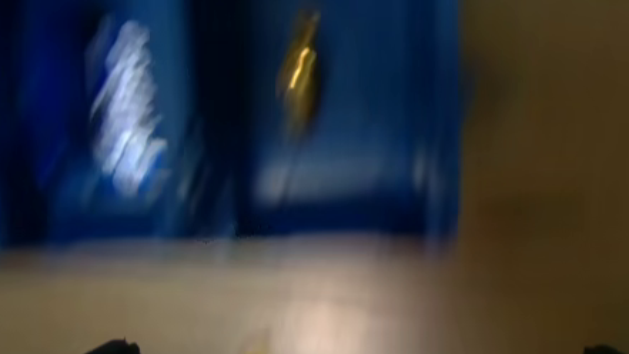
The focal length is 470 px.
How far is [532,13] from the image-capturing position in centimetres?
23.0

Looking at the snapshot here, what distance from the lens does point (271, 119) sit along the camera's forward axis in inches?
9.40

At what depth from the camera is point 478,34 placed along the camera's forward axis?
0.763 feet

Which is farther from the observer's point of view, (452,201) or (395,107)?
(395,107)

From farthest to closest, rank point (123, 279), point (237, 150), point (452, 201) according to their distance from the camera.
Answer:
point (123, 279), point (237, 150), point (452, 201)

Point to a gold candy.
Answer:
(298, 62)

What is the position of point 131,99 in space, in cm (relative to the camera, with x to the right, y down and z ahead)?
(-8.0, -3.4, 21.7)

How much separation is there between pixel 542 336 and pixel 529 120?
4.55 inches

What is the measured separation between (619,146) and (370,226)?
13.9cm

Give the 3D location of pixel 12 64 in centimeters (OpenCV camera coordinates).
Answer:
(-13.3, -4.9, 22.4)

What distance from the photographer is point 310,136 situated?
0.779ft

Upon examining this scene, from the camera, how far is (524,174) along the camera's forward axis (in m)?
0.233

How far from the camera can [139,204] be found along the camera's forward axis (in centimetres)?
22.3

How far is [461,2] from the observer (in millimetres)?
233

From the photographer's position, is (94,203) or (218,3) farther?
(94,203)

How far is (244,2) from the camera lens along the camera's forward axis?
23.1 cm

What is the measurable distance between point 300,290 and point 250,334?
36 mm

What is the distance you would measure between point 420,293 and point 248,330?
93mm
